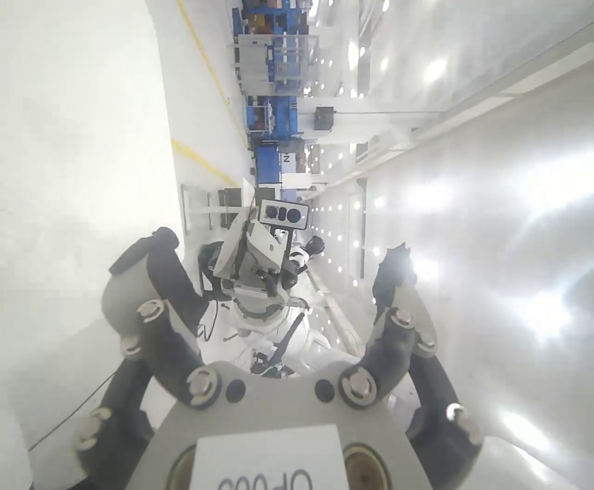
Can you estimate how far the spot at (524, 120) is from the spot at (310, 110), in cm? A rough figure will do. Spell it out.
three hundred ninety-four centimetres

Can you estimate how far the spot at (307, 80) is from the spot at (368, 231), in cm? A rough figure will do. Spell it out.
four hundred twenty-two centimetres

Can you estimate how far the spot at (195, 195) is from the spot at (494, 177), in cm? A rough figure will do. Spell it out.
four hundred eighty-seven centimetres

